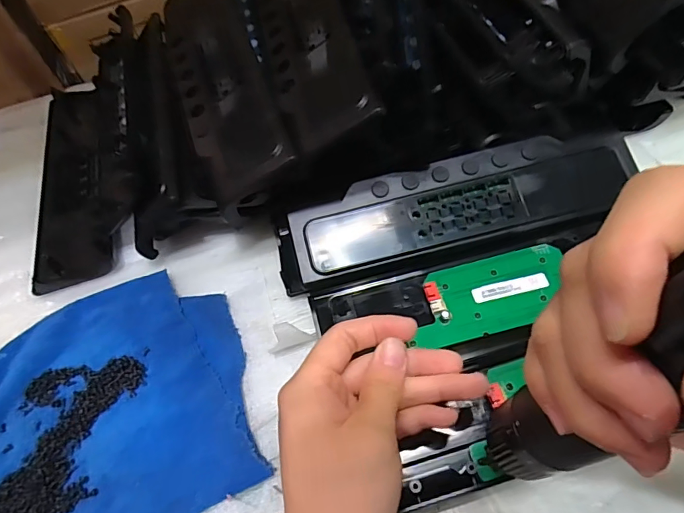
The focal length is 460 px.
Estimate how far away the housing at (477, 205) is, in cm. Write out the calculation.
Edge pixels: (279, 251), (634, 161)
True span ≈ 25.8 cm
Span in pixels = √((634 - 279)² + (251 - 161)²) = 366 px
Distance from the camera = focal length × true span / span in pixels = 460 × 25.8 / 366 = 32.4 cm
